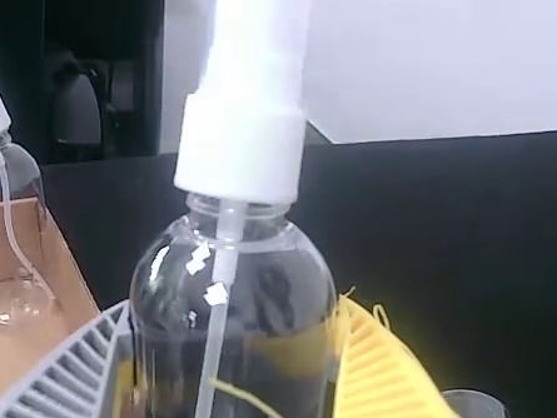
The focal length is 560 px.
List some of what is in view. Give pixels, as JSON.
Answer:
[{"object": "clear bottle", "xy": [233, 316]}]

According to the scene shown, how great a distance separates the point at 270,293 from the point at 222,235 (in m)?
0.01

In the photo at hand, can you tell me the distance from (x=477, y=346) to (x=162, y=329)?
36.9 cm

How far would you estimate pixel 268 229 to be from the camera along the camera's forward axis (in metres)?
0.11

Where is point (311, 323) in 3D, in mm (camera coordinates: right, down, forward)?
(6, 22, 110)

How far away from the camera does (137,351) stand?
0.372 feet

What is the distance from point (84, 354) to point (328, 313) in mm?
49

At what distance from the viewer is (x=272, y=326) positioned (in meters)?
0.11

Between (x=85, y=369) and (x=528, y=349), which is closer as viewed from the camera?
(x=85, y=369)

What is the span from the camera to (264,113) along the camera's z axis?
0.338 feet

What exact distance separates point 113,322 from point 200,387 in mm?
25

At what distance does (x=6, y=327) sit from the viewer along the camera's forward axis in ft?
1.27

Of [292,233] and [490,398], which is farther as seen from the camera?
[490,398]

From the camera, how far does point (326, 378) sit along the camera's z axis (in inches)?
4.49

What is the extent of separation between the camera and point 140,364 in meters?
0.11

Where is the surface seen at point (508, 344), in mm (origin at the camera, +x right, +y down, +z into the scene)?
(170, 101, 429)

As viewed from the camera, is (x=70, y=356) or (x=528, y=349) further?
(x=528, y=349)

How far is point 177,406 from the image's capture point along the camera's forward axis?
10.9 cm
